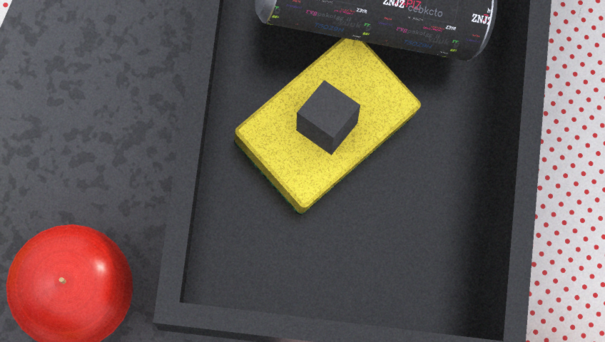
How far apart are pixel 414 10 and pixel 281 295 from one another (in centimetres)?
18.5

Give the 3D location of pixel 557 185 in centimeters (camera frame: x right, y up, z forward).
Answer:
(15.9, -0.9, 72.9)

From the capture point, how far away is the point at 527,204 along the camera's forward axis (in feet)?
2.122

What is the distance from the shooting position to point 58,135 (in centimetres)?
70.8

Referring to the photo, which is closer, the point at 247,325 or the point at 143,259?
the point at 247,325

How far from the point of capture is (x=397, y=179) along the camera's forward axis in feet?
2.353

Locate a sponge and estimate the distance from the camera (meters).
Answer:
(303, 157), 0.683 meters

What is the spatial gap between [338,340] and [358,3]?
0.188 m

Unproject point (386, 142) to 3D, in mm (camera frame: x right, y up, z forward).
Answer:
(52, 17, 721)

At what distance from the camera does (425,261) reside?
0.709 metres

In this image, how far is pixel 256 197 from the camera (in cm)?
70.8

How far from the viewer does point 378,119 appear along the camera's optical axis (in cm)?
69.1

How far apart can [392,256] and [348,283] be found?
3.1 centimetres

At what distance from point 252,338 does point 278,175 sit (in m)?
0.095

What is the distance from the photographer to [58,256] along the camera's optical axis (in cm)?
63.2

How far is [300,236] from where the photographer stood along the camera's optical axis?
0.706 metres

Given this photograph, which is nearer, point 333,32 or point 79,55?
point 333,32

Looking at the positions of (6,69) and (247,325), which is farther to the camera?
(6,69)
